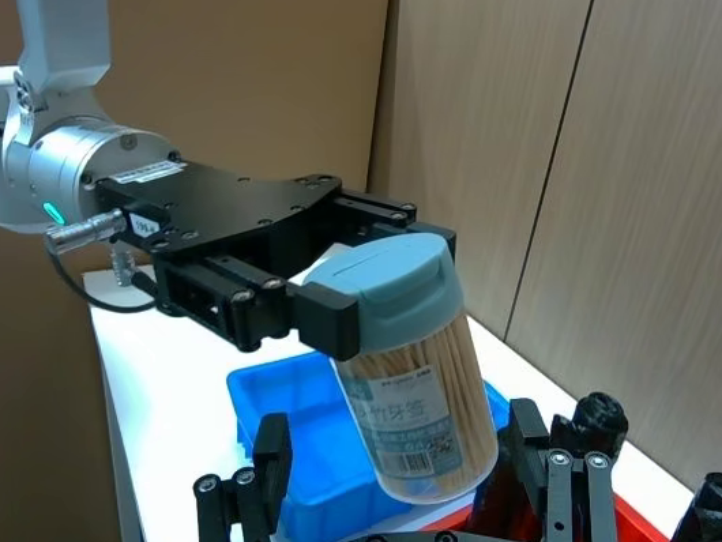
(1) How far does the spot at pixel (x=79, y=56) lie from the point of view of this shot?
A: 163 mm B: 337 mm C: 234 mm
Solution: C
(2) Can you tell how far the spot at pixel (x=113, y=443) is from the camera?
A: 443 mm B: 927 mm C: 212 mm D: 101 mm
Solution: B
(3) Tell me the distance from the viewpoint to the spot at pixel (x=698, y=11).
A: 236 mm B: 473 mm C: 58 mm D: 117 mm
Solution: B
